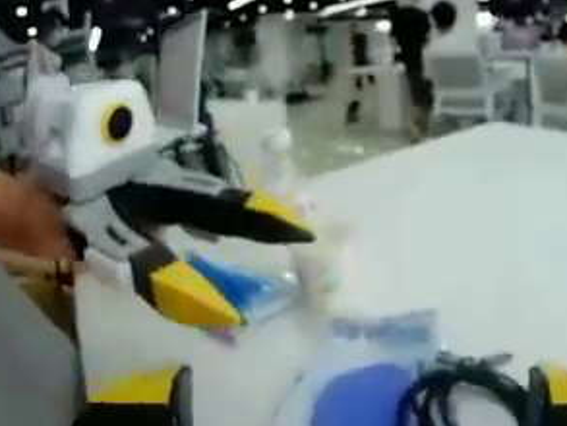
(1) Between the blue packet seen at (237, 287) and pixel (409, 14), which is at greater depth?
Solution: Pixel (409, 14).
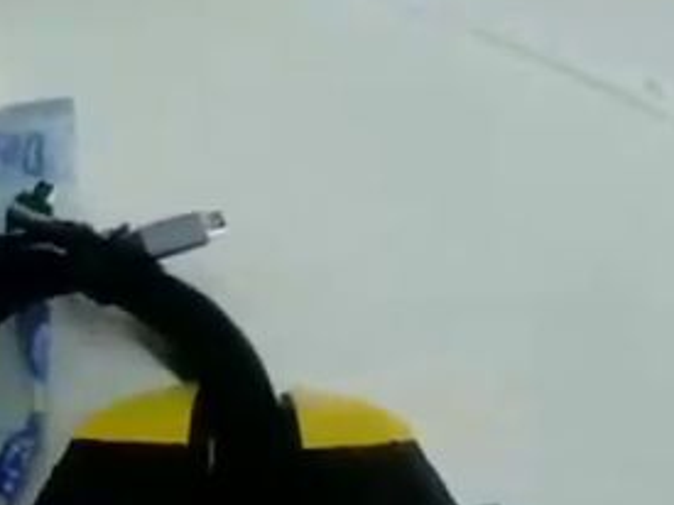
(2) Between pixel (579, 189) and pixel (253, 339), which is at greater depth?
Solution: Pixel (579, 189).
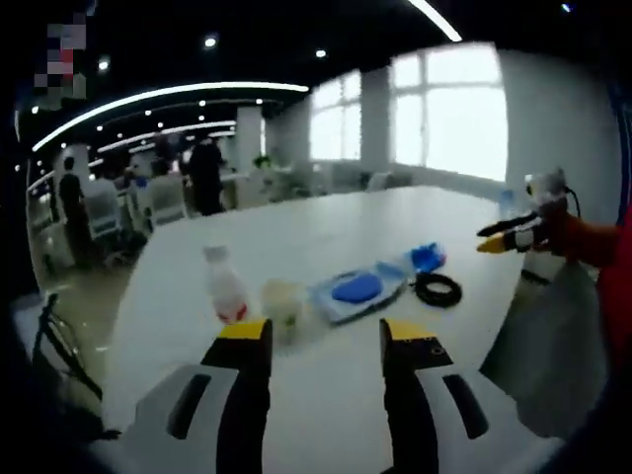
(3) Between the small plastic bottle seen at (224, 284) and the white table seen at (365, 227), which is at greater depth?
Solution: The white table.
